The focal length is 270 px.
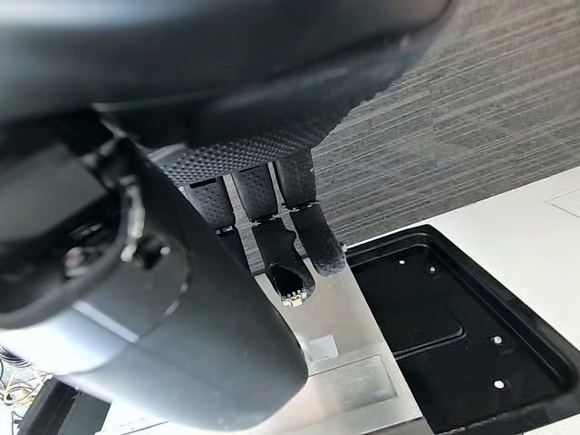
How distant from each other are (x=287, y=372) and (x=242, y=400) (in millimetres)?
15

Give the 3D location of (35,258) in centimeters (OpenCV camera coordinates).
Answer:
(-4.3, 0.5, 4.6)

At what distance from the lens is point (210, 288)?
60mm

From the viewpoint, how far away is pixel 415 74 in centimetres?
56.0

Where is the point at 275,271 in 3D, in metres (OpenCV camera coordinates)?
(-0.007, 0.022, 0.132)

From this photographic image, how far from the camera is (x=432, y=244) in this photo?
0.69 metres

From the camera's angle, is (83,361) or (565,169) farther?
(565,169)

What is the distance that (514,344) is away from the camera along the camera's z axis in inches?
18.33

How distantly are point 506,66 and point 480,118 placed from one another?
9.8 cm

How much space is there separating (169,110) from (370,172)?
2.244 ft

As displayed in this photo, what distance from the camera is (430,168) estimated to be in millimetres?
653

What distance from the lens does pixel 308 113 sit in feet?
0.22

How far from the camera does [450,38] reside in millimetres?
519

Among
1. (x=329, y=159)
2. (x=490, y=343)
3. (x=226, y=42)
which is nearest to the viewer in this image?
(x=226, y=42)

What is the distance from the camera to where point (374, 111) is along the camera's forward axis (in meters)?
0.61

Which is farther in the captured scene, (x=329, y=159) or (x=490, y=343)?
(x=329, y=159)

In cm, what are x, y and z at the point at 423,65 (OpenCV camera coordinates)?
(26.9, -32.4, 54.9)

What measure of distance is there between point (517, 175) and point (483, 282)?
0.27 metres

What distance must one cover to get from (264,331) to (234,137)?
5.2cm

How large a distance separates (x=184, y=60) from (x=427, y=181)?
725mm

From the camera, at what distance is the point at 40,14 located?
0.115 ft

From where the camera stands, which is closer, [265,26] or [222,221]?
[265,26]

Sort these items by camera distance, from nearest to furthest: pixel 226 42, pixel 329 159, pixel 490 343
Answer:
pixel 226 42, pixel 490 343, pixel 329 159
